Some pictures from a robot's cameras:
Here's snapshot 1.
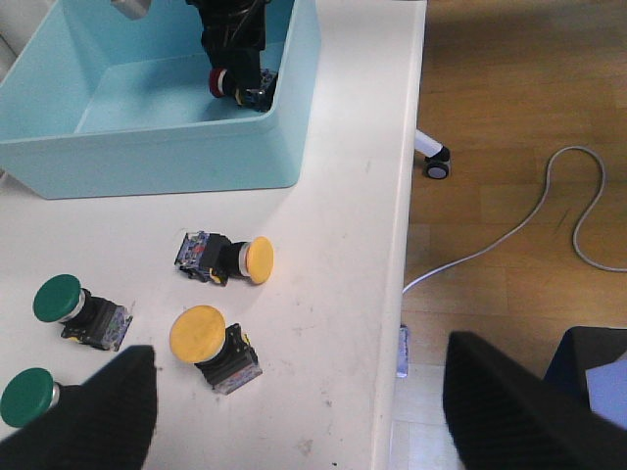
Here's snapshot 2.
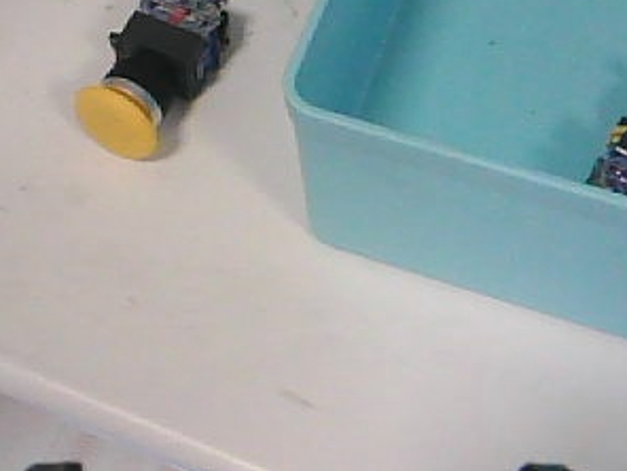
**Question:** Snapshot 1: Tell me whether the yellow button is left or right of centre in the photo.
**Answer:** Left

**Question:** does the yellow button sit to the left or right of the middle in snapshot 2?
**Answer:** Left

